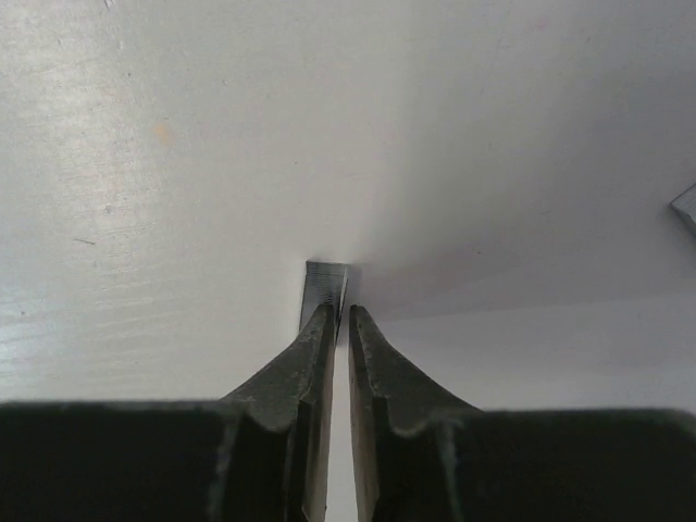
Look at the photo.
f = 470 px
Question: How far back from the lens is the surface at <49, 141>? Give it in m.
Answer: About 0.118m

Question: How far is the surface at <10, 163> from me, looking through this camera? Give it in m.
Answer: About 0.120m

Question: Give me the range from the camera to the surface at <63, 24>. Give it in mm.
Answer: About 104mm

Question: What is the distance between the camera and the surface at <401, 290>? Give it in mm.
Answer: About 149mm

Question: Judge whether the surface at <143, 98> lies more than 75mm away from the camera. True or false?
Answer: True

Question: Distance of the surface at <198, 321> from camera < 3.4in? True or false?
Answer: False

